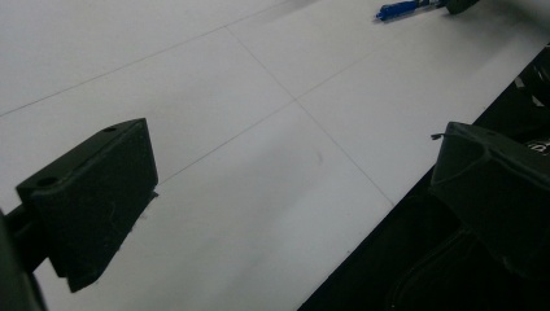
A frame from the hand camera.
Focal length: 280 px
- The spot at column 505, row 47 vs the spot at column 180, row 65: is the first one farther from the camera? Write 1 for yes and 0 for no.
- 1
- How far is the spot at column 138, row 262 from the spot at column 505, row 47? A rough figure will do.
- I'd say 16 inches.
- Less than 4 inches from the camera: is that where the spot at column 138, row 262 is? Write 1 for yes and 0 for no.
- 0
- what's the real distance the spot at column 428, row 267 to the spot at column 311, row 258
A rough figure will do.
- Around 3 inches, point to point.
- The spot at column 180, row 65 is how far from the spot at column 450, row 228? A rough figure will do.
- I get 9 inches.
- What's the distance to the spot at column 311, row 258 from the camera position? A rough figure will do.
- Close to 7 inches.
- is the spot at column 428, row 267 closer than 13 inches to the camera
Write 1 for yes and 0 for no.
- 1
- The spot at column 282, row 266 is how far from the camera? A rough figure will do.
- Somewhere near 7 inches.
